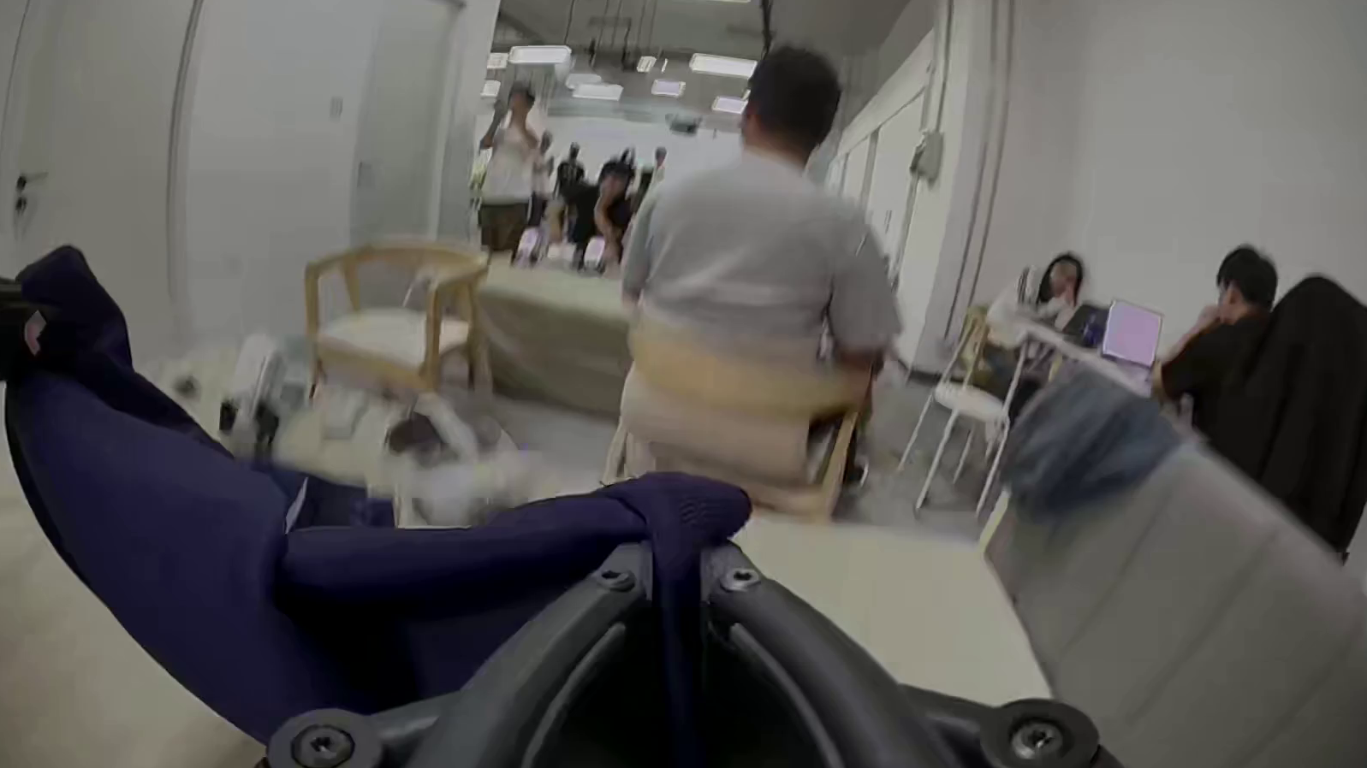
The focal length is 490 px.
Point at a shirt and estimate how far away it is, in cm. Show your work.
Pixel: (750, 253)
Endpoints: (751, 346), (787, 161)
Size in pixels = √((787 - 751)² + (346 - 161)²) = 188 px
True size ≈ 37.3 cm
Distance from the camera = focal length × true size / size in pixels = 490 × 37.3 / 188 = 97.2 cm
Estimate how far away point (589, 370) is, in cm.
195.8
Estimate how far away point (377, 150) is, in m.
2.528
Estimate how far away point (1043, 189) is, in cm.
257.8
